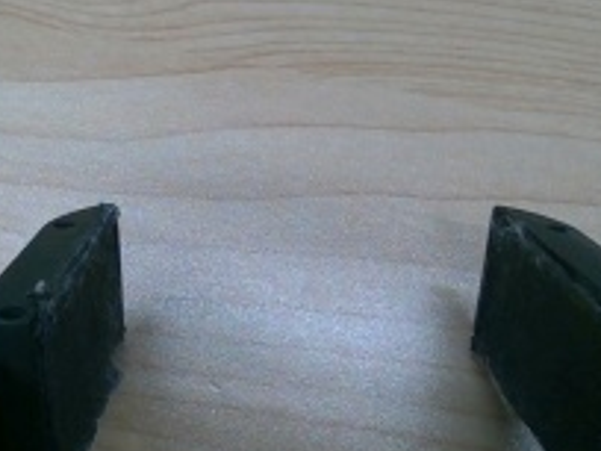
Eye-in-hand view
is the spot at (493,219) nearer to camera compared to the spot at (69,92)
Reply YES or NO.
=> YES.
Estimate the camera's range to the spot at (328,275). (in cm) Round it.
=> About 11 centimetres.
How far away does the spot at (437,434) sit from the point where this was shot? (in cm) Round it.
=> About 10 centimetres.
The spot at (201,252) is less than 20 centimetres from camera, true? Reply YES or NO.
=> YES.
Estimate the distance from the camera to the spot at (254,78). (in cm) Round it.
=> About 13 centimetres.
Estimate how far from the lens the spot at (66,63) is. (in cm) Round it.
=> About 13 centimetres.
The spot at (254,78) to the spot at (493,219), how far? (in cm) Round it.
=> About 6 centimetres.
